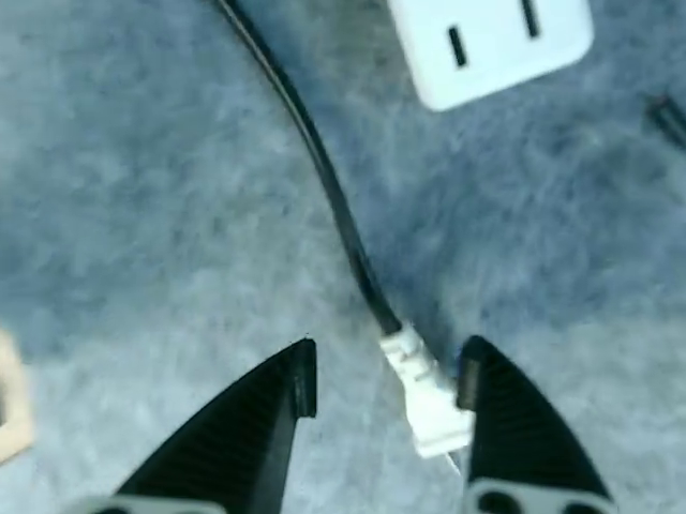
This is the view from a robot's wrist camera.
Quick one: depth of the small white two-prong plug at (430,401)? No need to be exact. About 14 cm.
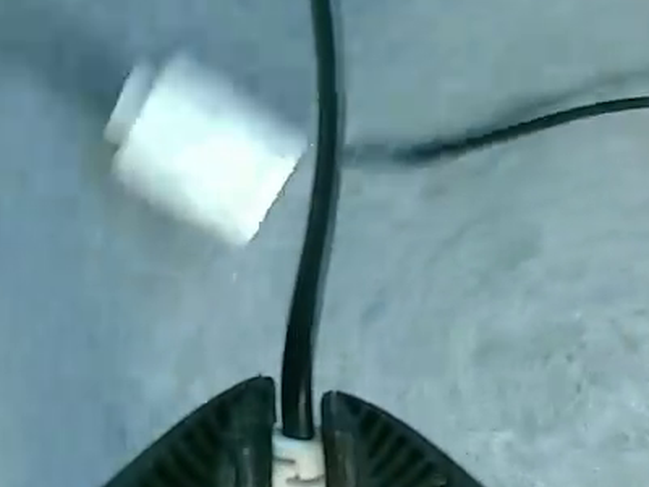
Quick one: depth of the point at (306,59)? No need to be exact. About 27 cm.
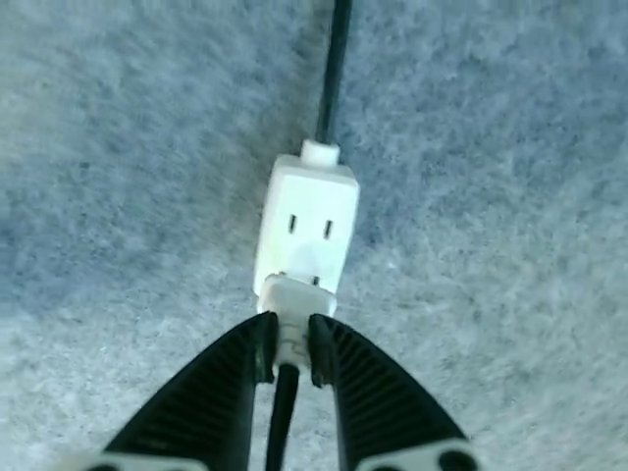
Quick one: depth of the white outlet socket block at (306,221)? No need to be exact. About 14 cm.
